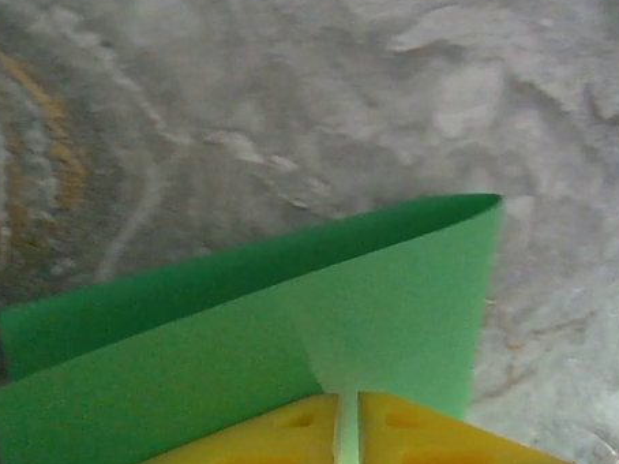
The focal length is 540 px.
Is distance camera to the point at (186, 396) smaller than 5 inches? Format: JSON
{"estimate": true}
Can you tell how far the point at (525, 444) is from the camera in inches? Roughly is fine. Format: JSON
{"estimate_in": 8}
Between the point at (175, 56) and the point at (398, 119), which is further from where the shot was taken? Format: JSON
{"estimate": "point at (398, 119)"}
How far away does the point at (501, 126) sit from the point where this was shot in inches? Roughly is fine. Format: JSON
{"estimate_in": 5}
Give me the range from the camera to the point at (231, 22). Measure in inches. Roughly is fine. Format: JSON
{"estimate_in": 3}
